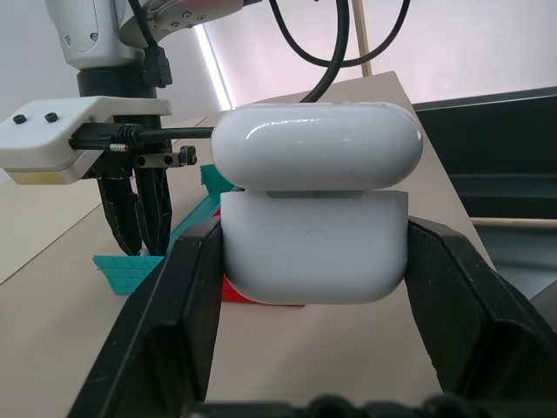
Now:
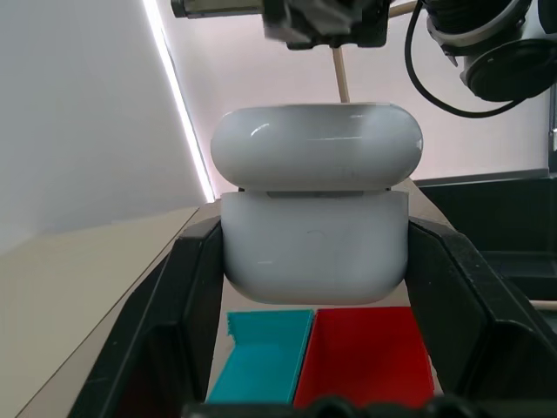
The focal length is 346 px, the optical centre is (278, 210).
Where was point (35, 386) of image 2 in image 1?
[67, 227]
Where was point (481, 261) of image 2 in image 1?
on the gripper
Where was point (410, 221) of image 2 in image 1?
on the gripper
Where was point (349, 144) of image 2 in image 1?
moved
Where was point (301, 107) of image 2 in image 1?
moved
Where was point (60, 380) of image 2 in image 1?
[85, 223]
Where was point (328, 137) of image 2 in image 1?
moved
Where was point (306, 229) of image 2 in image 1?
moved
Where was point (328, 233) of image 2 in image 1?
moved
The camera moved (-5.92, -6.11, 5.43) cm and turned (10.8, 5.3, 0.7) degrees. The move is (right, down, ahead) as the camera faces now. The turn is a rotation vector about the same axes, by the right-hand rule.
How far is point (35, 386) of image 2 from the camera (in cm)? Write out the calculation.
Same point in image 1: (67, 227)
Lens distortion: small
With the camera's turn undone = (67, 227) rotated by (-10.8, -5.3, -0.7) degrees = (14, 300)
Parallax in y = 300 - 386 = -86 px
Pixels from centre = 300 - 210 = 90 px
Depth = (focal length * move down - pixels from centre * move ahead) / parallax = (346 * (-6.11) - 90 * 5.43) / (-86) = (-2114.06 - 488.7) / (-86) = -2602.76 / (-86) = 30.3 cm
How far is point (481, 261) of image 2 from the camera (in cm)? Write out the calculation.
Same point in image 1: it moves with the camera, so can't triangulate
Estimated depth: about 6.8 cm
